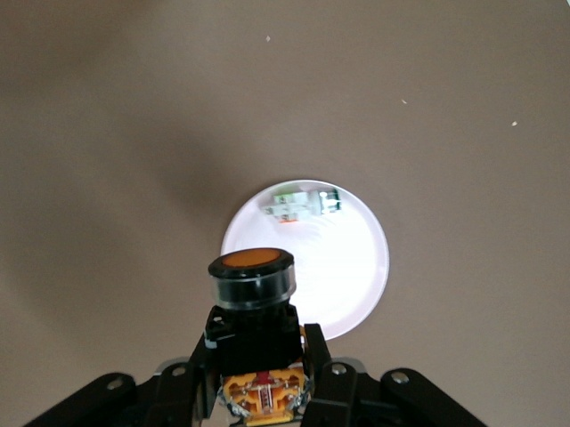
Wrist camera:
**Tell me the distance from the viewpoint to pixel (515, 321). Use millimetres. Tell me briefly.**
Roughly 408 mm.

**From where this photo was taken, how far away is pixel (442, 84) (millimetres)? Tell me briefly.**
Somewhere near 384 mm.

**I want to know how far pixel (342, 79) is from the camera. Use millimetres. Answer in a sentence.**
Pixel (342, 79) sits about 384 mm away.

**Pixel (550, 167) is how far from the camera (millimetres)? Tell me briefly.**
393 mm.

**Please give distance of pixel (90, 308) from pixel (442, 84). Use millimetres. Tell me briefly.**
~481 mm

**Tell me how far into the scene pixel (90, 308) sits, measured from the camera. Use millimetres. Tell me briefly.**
Roughly 403 mm from the viewpoint.

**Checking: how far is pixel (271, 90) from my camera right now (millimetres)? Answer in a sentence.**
It's about 384 mm away.

